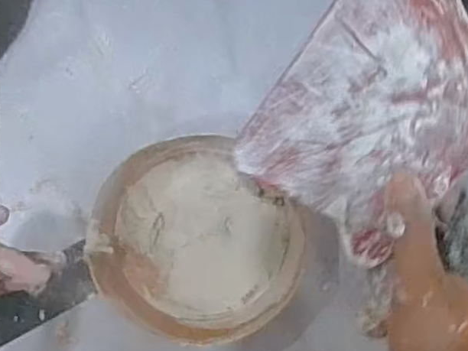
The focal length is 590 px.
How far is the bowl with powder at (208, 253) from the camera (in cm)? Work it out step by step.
Opposite edges: (84, 244), (305, 244)
Physical size ≈ 19.1 cm
Apparent size = 305 − 84 = 221 px
Distance from the camera = focal length × physical size / apparent size = 590 × 19.1 / 221 = 51.0 cm
